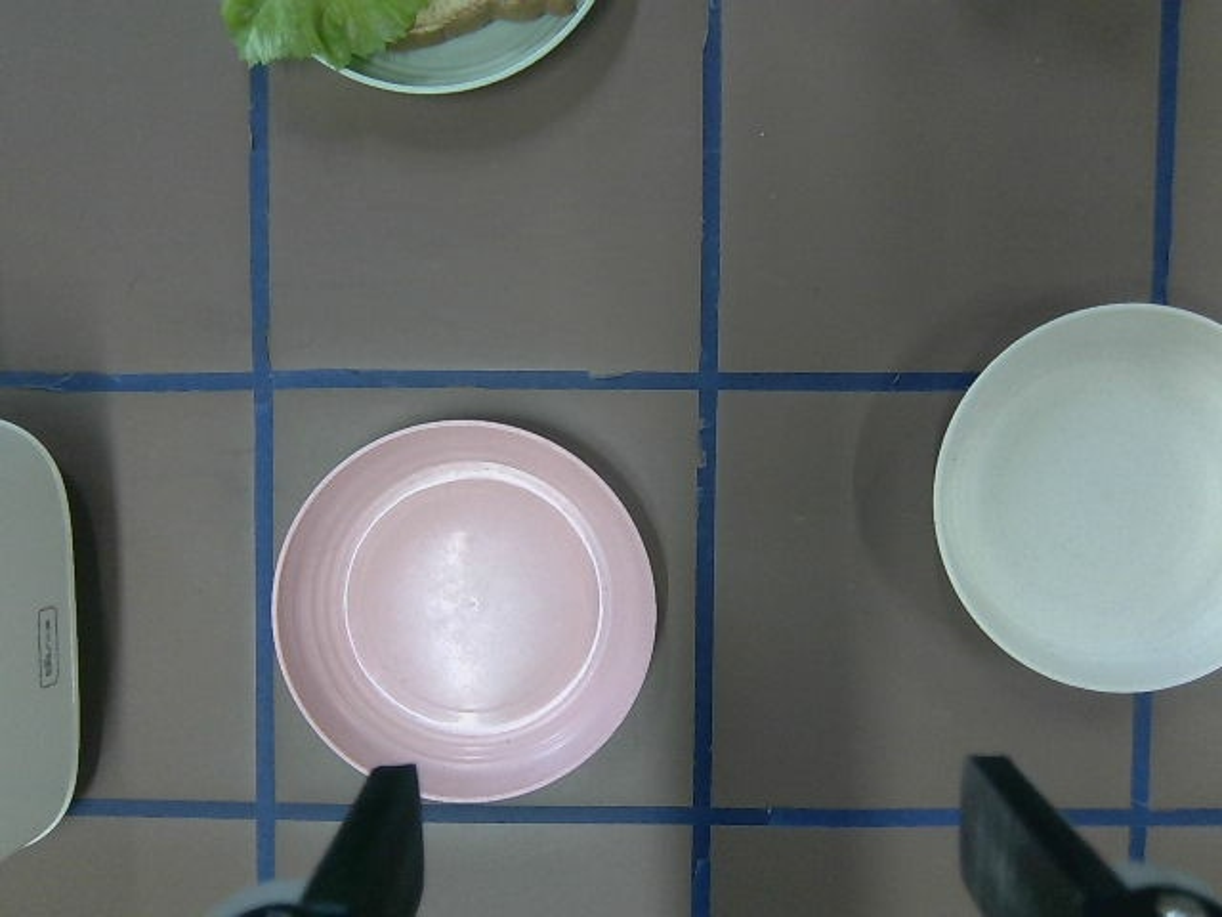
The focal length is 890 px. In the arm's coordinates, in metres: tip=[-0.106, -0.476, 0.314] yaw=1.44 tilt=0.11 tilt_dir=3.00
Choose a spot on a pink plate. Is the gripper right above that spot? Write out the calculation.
Pink plate: at (464, 616)
Going straight down, the gripper lands at: (644, 568)
Gap right in the image ≈ -0.099 m
Gap up in the image ≈ -0.026 m
Image right, in the arm's axes = (cos(yaw), sin(yaw)) = (cos(1.44), sin(1.44)) = (0.130, 0.991)
Image up, in the arm's axes = (-sin(yaw), cos(yaw)) = (-0.991, 0.130)
Move = gap right × image right + gap up × image up = -0.099 × (0.130, 0.991) + (-0.026) × (-0.991, 0.130) = (0.013, -0.101) m
Goal = tip + move = (-0.106, -0.476) + (0.013, -0.101) = (-0.093, -0.577) m
Length of the move = √(0.013² + (-0.101)²) = 0.102 m
Lined up (within 0.02 m)? 0.102 ≥ 0.02, so no
